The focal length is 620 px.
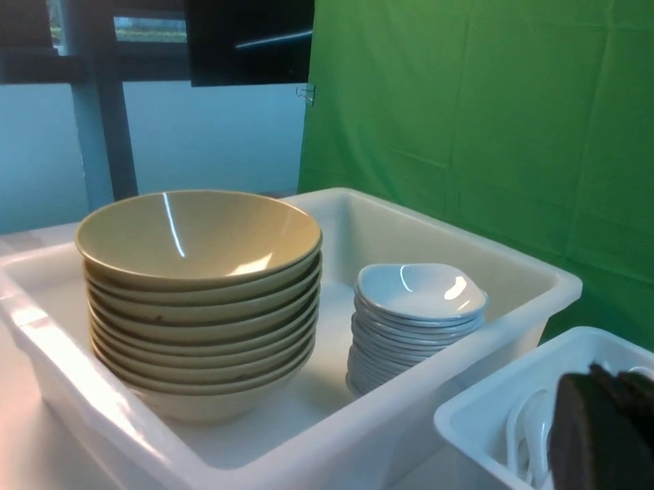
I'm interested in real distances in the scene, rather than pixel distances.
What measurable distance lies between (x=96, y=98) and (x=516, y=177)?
3.660ft

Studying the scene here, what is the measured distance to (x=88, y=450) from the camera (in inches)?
23.12

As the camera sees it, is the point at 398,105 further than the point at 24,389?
Yes

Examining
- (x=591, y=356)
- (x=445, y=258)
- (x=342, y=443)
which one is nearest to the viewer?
(x=342, y=443)

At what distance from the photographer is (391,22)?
2.854ft

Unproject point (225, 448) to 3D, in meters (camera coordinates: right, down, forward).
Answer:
(-0.097, 0.197, 0.604)

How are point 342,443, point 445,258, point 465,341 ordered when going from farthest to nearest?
point 445,258
point 465,341
point 342,443

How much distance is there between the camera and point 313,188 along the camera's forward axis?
3.483ft

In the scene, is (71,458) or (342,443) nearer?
(342,443)

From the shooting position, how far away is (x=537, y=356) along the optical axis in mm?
606

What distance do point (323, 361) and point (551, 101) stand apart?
1.348ft

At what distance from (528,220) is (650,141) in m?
0.17

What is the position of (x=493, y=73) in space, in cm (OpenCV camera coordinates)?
(20.7, -21.4, 75.9)

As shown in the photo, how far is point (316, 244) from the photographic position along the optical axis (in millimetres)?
586

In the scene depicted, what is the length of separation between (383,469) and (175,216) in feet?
1.10

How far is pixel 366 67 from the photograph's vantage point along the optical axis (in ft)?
3.02

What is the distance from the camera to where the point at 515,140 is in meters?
0.75

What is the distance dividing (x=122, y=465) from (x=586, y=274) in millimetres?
530

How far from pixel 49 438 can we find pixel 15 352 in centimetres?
16.4

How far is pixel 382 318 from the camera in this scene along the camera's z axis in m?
0.57

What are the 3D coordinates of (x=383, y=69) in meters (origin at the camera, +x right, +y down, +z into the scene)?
(0.082, -0.253, 0.894)

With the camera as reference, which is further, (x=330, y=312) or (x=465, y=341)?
(x=330, y=312)

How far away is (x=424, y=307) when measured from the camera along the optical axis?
23.52 inches
